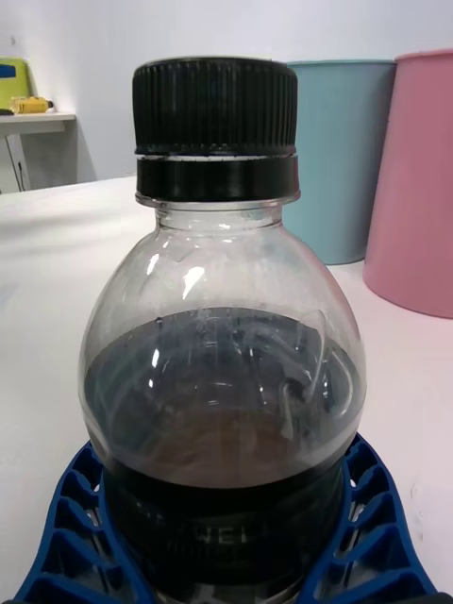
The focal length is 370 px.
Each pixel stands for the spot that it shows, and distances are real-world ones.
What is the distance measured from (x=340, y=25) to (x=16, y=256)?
546mm

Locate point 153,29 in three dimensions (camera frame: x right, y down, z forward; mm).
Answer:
(-163, -647, 861)

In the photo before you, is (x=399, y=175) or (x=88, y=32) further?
(x=88, y=32)

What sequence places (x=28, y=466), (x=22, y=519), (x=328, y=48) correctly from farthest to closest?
1. (x=328, y=48)
2. (x=28, y=466)
3. (x=22, y=519)

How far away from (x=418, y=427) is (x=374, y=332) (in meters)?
0.112

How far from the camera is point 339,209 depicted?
1.423ft

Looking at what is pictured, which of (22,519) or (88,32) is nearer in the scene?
(22,519)

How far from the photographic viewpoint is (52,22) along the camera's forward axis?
1.357m

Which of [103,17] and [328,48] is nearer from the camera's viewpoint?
[328,48]

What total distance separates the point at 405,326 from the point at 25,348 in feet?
1.134

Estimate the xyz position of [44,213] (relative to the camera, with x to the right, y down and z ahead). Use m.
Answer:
(-0.326, -0.167, 0.676)

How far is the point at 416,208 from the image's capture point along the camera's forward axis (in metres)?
0.336

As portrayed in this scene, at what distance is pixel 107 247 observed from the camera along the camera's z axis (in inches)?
20.64

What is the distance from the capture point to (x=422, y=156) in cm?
31.7

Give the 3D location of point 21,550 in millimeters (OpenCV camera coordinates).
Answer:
(-98, 120, 178)

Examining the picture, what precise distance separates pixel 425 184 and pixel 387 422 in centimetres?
21.1

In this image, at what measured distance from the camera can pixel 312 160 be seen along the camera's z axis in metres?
0.413

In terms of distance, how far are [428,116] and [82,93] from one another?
1.381m

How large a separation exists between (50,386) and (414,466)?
0.833 ft

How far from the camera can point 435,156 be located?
30.9 centimetres

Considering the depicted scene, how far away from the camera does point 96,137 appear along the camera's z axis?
4.444 feet

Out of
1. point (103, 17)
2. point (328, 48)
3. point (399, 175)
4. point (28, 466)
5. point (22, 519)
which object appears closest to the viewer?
point (22, 519)

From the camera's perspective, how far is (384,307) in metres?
0.379
